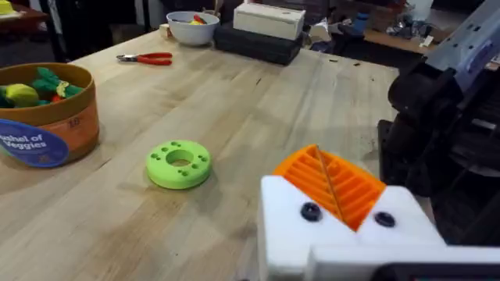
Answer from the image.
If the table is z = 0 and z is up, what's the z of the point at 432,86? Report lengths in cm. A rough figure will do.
14 cm.
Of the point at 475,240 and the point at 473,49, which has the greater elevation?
The point at 473,49.
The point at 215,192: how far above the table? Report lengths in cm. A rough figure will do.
0 cm.
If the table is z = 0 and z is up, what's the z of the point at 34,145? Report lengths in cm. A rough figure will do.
5 cm.
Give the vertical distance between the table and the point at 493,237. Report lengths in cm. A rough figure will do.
9 cm.
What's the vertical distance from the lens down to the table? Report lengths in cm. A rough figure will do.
28 cm.
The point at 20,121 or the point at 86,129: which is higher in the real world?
The point at 20,121.
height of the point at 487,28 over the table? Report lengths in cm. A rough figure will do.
22 cm.
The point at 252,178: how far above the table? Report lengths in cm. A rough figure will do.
0 cm.
